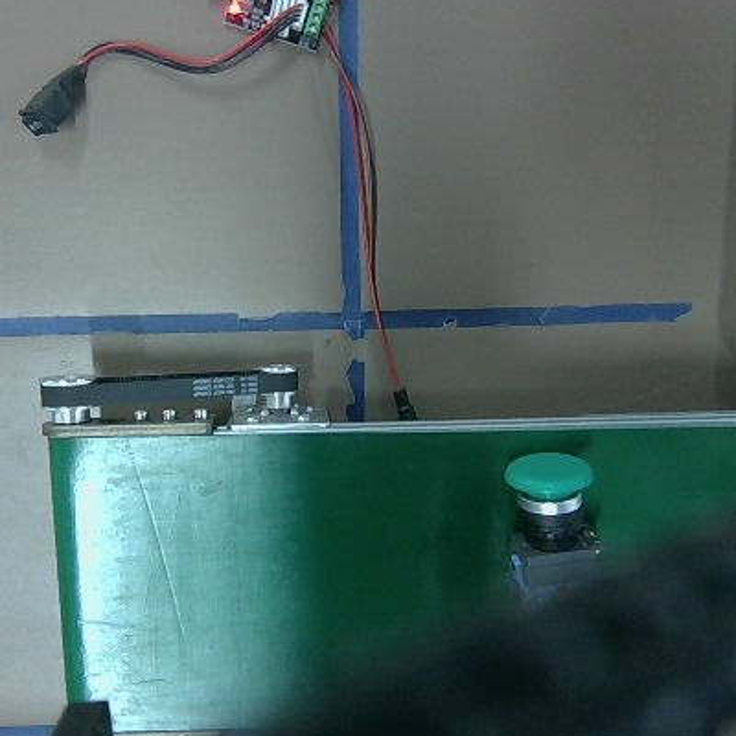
| the green button measured length | 0.040 m |
| range to the green button | 0.396 m |
